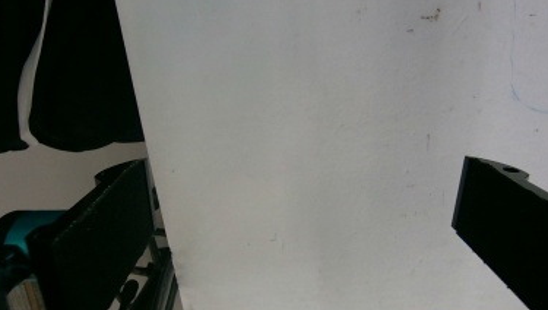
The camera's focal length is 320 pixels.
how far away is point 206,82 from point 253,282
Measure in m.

0.192

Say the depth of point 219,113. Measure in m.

0.262

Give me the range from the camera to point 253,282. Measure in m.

0.307

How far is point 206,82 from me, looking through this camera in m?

0.256

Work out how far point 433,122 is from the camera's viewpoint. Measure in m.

0.258

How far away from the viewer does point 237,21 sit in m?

0.243

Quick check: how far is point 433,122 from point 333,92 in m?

0.084

